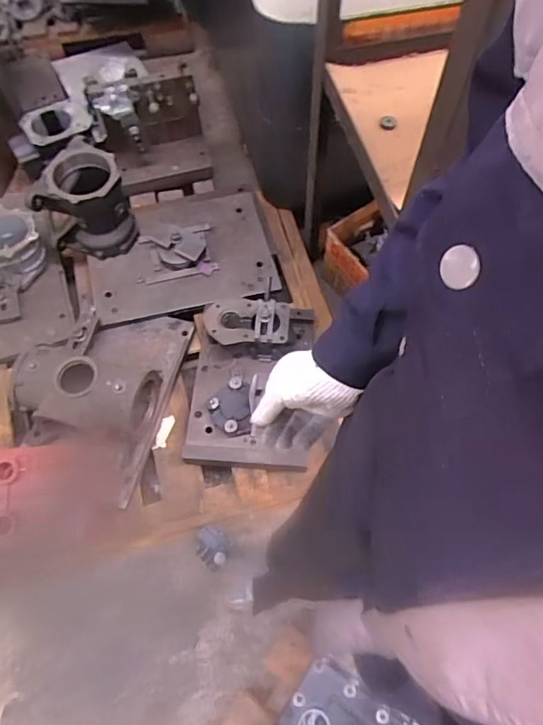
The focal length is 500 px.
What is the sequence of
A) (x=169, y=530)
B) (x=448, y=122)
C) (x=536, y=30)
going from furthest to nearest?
(x=169, y=530) > (x=448, y=122) > (x=536, y=30)

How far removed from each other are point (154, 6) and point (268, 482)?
7.772 feet

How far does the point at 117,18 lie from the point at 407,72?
6.136ft

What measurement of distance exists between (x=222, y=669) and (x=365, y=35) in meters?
1.469

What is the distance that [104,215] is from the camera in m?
1.343

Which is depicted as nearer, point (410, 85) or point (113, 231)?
point (410, 85)

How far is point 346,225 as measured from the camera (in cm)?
144.1

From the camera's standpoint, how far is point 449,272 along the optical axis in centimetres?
16.2

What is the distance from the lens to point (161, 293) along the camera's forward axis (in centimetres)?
136.1

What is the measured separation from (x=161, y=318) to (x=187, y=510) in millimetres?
515

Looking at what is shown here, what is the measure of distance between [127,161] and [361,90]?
0.934m

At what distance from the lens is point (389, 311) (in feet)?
1.283

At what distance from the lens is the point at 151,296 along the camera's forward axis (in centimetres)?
135.8

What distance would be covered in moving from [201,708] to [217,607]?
0.635 feet

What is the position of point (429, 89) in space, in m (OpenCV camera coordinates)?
(0.319, -0.551, 0.999)

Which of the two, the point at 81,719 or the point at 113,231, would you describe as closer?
the point at 81,719

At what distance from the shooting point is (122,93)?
5.152 ft

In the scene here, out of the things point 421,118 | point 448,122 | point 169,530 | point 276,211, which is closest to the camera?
point 448,122

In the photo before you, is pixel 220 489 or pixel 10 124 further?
pixel 10 124

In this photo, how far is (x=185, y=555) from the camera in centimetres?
117.9

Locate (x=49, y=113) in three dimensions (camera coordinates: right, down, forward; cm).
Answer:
(-71.4, -80.1, 159.8)

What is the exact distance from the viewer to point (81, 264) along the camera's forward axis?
4.875 ft

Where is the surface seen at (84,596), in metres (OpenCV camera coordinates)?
(-0.430, 0.536, 1.137)
